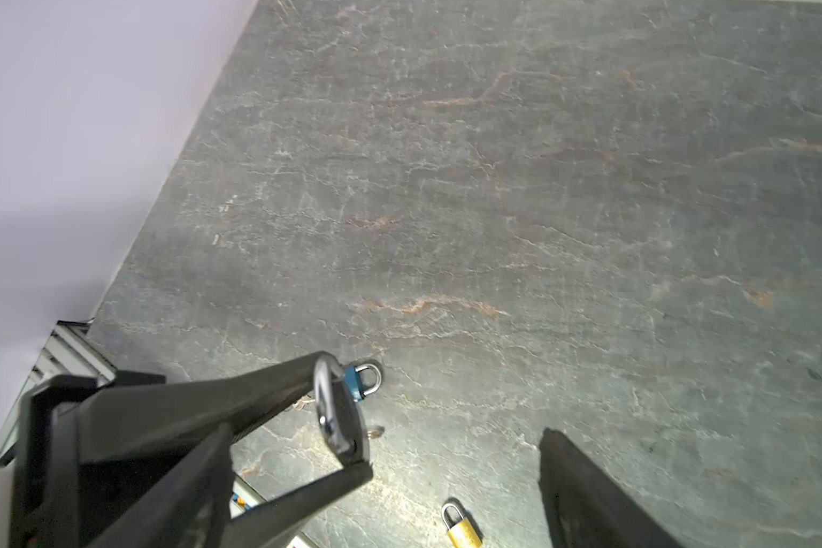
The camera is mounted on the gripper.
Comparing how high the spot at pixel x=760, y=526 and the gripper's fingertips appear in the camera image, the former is lower.
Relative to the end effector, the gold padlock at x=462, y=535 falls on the right.
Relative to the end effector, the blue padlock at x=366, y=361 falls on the left.
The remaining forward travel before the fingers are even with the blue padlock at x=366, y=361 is 264mm.
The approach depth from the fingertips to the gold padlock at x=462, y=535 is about 129mm.
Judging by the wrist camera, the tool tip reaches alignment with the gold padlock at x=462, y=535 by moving down.
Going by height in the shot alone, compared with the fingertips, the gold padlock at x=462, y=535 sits lower.
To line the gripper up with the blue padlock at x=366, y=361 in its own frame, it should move 18mm to the left and 220mm down.
